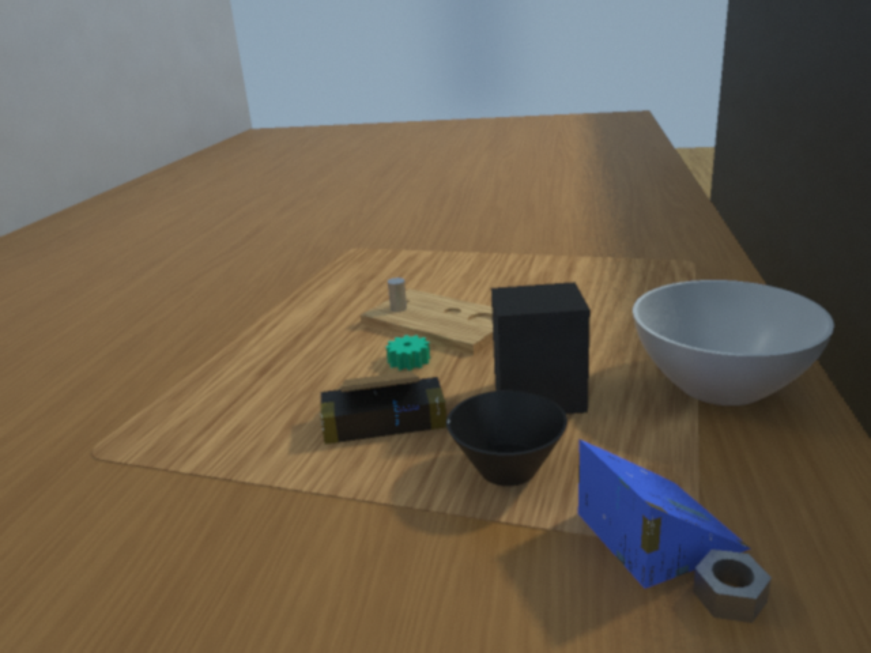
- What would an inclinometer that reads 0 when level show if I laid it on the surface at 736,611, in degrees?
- about 90°
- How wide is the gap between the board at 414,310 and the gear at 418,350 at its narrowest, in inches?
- about 0.7 in
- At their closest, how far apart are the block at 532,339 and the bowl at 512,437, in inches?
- about 1.0 in
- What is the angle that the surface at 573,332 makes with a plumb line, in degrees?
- about 0°
